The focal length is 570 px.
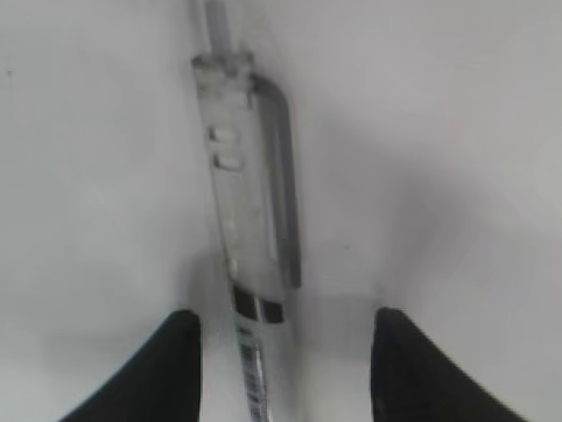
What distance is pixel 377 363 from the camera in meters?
0.115

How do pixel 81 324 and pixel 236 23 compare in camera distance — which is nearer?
pixel 236 23

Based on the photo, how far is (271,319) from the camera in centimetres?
11.2

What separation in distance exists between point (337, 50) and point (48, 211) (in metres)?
0.061

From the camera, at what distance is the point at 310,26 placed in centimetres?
9.7

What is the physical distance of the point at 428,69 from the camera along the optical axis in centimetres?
10.1

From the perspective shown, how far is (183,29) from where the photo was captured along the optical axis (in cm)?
9.7

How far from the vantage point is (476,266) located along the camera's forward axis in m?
0.117

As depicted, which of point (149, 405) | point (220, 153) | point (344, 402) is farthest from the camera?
point (344, 402)

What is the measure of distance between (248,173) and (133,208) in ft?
0.077

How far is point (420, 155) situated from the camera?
10.7cm

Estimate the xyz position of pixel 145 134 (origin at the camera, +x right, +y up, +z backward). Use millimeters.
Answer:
(-25, 14, -104)

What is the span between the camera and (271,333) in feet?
0.374

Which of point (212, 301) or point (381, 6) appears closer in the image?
point (381, 6)

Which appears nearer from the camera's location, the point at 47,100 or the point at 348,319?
the point at 47,100

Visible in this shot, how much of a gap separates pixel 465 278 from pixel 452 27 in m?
0.050

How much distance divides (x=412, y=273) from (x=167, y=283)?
5.0cm

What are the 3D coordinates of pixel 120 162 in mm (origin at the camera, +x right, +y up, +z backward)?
(-30, 9, -106)

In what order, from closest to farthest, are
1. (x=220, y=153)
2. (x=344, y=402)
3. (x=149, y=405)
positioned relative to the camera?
1. (x=149, y=405)
2. (x=220, y=153)
3. (x=344, y=402)

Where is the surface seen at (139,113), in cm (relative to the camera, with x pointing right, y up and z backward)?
(-2.5, 1.7, -10.2)

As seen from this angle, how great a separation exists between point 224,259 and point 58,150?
0.120 feet

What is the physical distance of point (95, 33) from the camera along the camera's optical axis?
97 mm
